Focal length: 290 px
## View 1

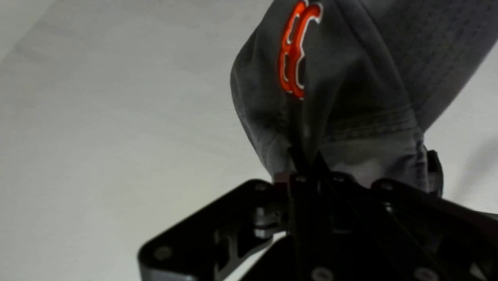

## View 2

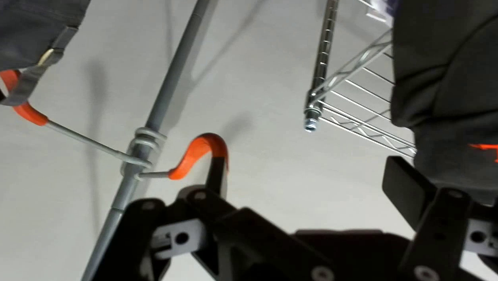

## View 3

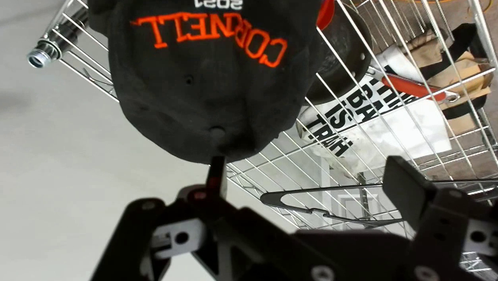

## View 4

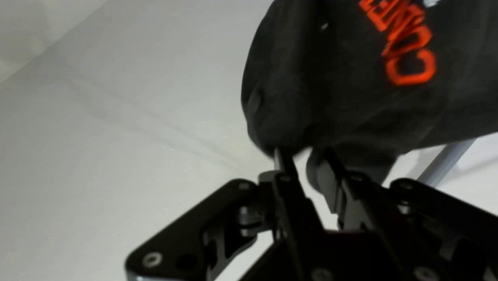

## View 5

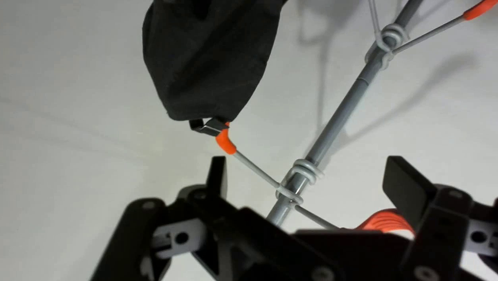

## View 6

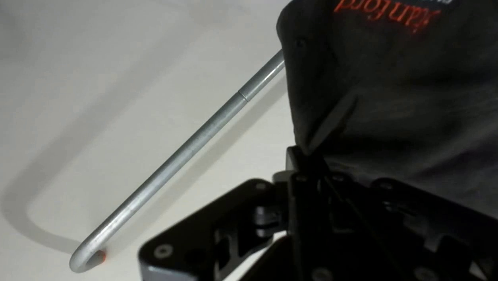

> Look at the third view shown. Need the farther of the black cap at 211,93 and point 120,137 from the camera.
Probably point 120,137.
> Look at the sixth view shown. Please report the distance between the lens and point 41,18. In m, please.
0.785 m.
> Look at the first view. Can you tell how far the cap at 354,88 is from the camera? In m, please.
The camera is 0.153 m from the cap at 354,88.
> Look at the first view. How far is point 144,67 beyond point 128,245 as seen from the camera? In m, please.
Looks like 0.167 m.
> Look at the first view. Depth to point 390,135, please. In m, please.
0.150 m or so.
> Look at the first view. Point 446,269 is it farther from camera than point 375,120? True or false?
false
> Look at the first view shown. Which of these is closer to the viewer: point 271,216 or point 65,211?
Point 271,216 is closer.
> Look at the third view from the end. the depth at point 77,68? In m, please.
Depth: 0.965 m.
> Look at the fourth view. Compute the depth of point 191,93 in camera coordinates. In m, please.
About 0.841 m from the camera.
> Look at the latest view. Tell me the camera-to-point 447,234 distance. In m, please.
Depth: 0.100 m.
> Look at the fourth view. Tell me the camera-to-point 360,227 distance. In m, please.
Around 0.105 m.
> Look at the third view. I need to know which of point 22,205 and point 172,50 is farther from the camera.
Point 22,205 is further away.
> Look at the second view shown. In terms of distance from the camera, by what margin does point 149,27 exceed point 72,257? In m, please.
0.187 m more distance.
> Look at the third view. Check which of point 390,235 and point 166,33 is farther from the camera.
point 166,33
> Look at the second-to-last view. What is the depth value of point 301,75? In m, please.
Approximately 0.772 m.
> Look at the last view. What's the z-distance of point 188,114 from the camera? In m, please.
Looks like 0.717 m.
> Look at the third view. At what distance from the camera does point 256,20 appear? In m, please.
0.191 m from the camera.
